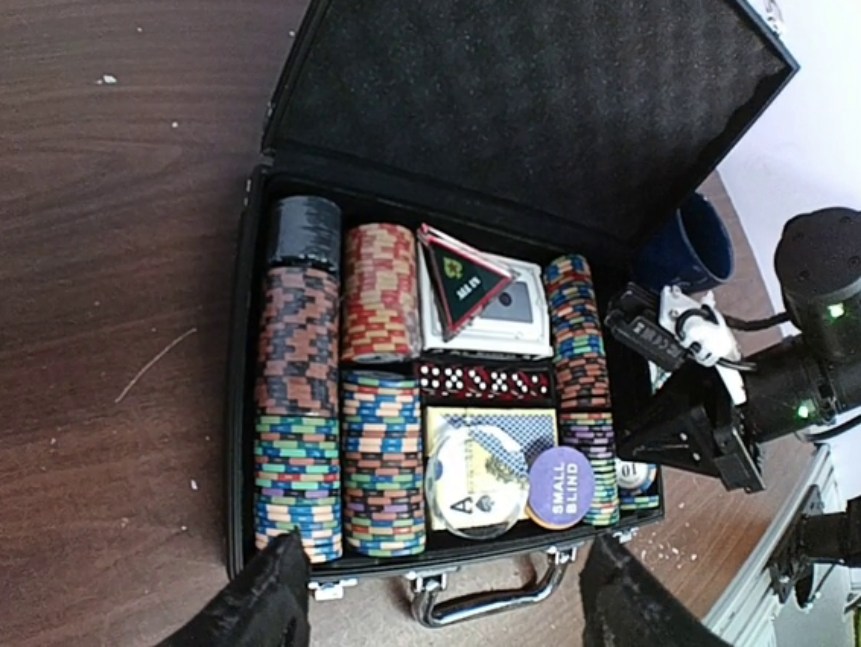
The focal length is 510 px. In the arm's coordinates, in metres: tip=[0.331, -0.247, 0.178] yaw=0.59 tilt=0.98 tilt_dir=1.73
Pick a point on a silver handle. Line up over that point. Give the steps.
Silver handle: pixel (435, 615)
Spot straight below the gripper: (267, 525)
Offset right in the image ≈ 0.094 m
Offset up in the image ≈ -0.048 m
Image right, in the arm's axes = (cos(yaw), sin(yaw)) = (cos(0.59), sin(0.59)) = (0.831, 0.556)
Image up, in the arm's axes = (-sin(yaw), cos(yaw)) = (-0.556, 0.831)
Move = offset right * image right + offset up * image up = 0.094 * (0.831, 0.556) + (-0.048) * (-0.556, 0.831) = (0.105, 0.012) m
New position = tip + move = (0.331, -0.247) + (0.105, 0.012) = (0.436, -0.235) m
Distance to move = sqrt(0.105^2 + 0.012^2) = 0.106 m
Lined up before the move (within 0.02 m)? 0.106 >= 0.02, so no
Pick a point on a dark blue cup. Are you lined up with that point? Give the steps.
Dark blue cup: pixel (689, 258)
Spot straight below the gripper: (267, 525)
Offset right in the image ≈ 0.270 m
Offset up in the image ≈ 0.186 m
Image right, in the arm's axes = (cos(yaw), sin(yaw)) = (cos(0.59), sin(0.59)) = (0.831, 0.556)
Image up, in the arm's axes = (-sin(yaw), cos(yaw)) = (-0.556, 0.831)
Move = offset right * image right + offset up * image up = 0.270 * (0.831, 0.556) + 0.186 * (-0.556, 0.831) = (0.121, 0.305) m
New position = tip + move = (0.331, -0.247) + (0.121, 0.305) = (0.452, 0.058) m
Distance to move = sqrt(0.121^2 + 0.305^2) = 0.328 m
Lined up (within 0.02 m)? 0.328 >= 0.02, so no
